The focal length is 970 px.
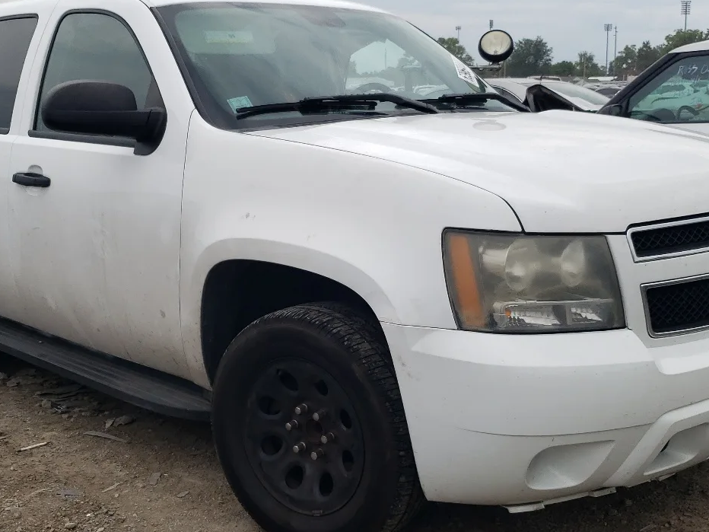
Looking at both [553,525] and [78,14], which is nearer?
[553,525]

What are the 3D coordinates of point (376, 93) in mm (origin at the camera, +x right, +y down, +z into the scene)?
(81, -649, 3665)

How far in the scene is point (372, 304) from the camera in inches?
109

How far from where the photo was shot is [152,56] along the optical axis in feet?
11.8

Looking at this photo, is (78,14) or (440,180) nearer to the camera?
(440,180)

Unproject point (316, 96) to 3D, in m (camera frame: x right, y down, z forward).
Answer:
(-0.14, -0.61, 3.53)

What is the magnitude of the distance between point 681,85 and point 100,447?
485 cm

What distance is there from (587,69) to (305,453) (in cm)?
7264

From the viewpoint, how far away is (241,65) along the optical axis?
3565 millimetres

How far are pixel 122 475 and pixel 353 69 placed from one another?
183cm

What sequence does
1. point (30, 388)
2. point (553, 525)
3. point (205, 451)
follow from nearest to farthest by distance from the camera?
1. point (553, 525)
2. point (205, 451)
3. point (30, 388)

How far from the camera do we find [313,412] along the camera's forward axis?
2976 millimetres

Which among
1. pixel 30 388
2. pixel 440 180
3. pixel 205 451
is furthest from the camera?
pixel 30 388

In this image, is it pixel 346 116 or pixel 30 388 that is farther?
pixel 30 388

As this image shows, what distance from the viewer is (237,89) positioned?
3462mm

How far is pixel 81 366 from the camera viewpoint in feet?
13.0

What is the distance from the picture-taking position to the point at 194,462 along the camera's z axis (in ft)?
12.9

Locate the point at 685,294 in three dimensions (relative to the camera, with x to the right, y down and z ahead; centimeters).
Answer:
(93, 8, 274)

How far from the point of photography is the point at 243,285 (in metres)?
3.35

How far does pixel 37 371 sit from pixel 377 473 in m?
3.03

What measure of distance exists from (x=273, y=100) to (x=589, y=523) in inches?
71.8

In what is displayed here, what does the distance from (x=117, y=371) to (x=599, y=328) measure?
2.04 meters

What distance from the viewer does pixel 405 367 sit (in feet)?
8.83
